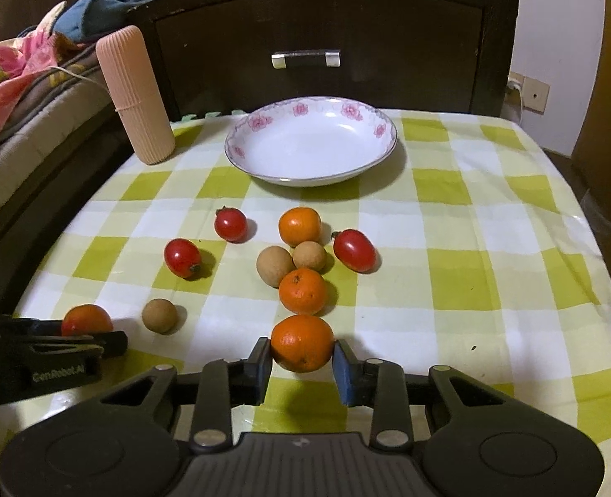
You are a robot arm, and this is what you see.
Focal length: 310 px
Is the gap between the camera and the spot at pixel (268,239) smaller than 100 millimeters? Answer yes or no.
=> No
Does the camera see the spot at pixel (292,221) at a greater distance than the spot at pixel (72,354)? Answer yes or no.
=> Yes
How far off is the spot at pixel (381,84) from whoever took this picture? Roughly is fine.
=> The image puts the spot at pixel (381,84) at a depth of 376 millimeters.
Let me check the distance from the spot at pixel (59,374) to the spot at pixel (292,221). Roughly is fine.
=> The estimated distance from the spot at pixel (292,221) to the spot at pixel (59,374) is 192 millimeters.
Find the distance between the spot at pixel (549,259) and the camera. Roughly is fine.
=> In this image, the depth of the spot at pixel (549,259) is roughly 211 millimeters.
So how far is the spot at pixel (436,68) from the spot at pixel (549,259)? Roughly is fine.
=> A straight line from the spot at pixel (436,68) to the spot at pixel (549,259) would be 281 millimeters long.
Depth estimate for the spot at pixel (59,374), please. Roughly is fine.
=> The camera sees the spot at pixel (59,374) at a depth of 100 millimeters.
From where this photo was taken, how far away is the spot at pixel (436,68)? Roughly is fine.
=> Seen from the camera, the spot at pixel (436,68) lies at a depth of 337 millimeters.
